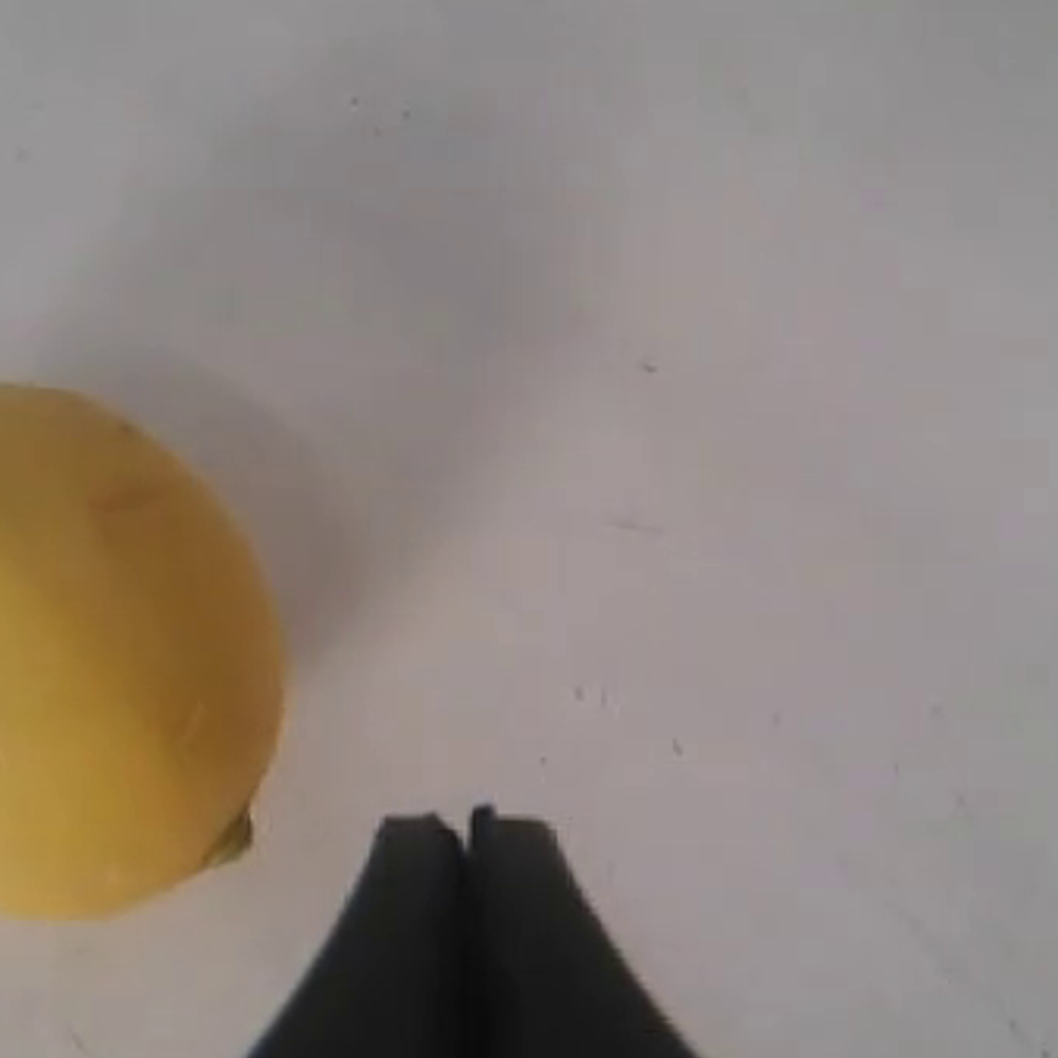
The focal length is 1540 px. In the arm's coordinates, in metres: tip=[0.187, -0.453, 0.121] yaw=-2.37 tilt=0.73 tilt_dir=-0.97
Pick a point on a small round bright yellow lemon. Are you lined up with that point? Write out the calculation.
Small round bright yellow lemon: pixel (14, 643)
Going straight down, the gripper lands at: (349, 999)
Gap right in the image ≈ -0.041 m
Gap up in the image ≈ 0.032 m
Image right, in the arm's axes = (cos(yaw), sin(yaw)) = (cos(-2.37), sin(-2.37)) = (-0.717, -0.697)
Image up, in the arm's axes = (-sin(yaw), cos(yaw)) = (0.697, -0.717)
Move = gap right · image right + gap up · image up = -0.041 · (-0.717, -0.697) + 0.032 · (0.697, -0.717) = (0.052, 0.006) m
Goal = tip + move = (0.187, -0.453) + (0.052, 0.006) = (0.239, -0.447) m
Length of the move = √(0.052² + 0.006²) = 0.052 m
Lined up (within 0.02 m)? 0.052 ≥ 0.02, so no
